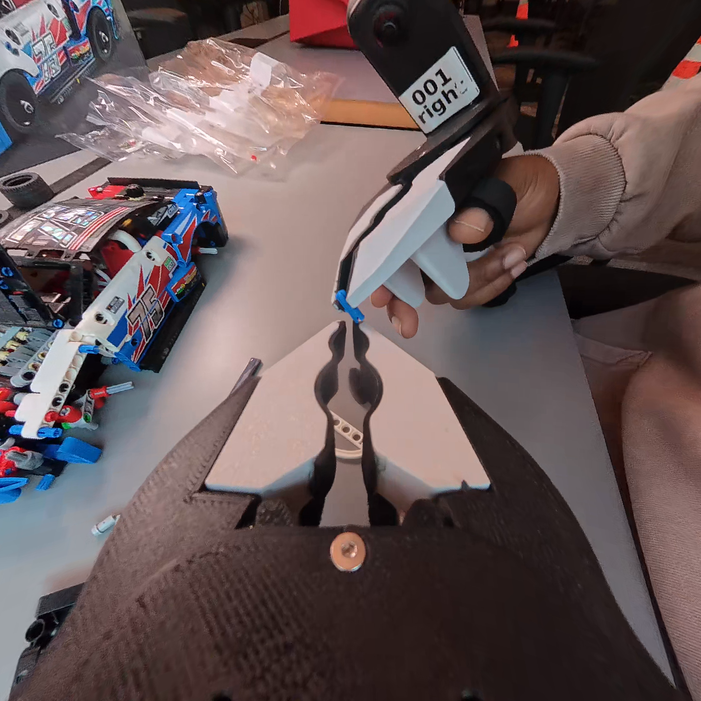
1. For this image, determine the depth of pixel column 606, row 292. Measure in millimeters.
The depth is 345 mm.
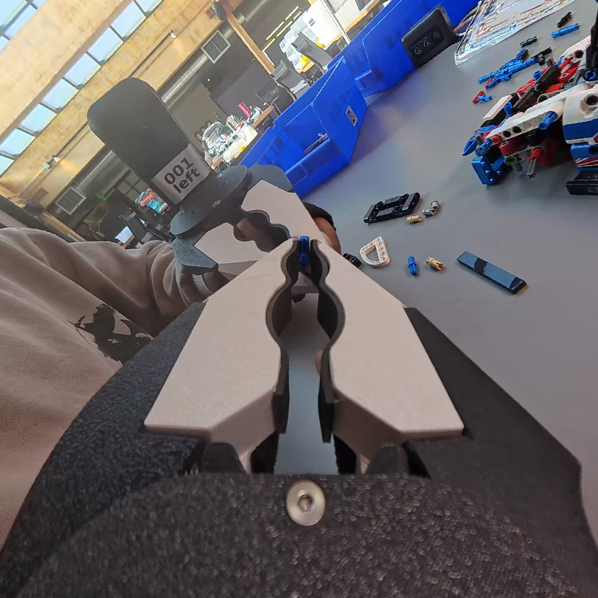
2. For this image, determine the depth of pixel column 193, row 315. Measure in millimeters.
The depth is 92 mm.
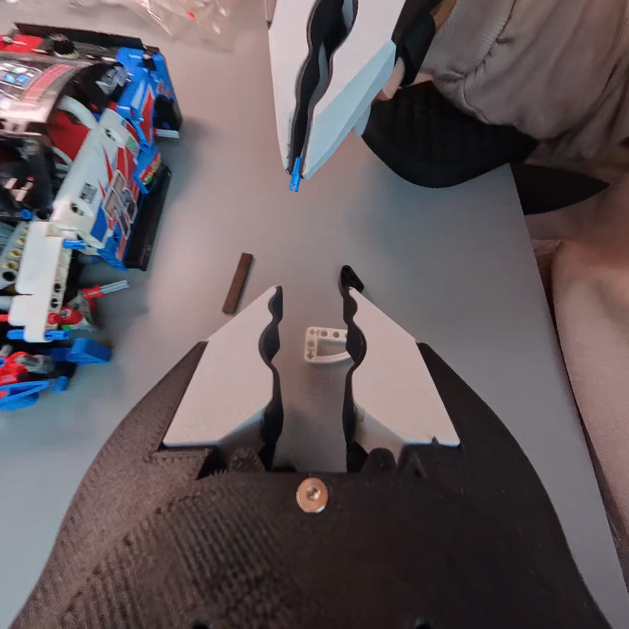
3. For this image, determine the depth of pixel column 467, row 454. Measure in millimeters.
The depth is 61 mm.
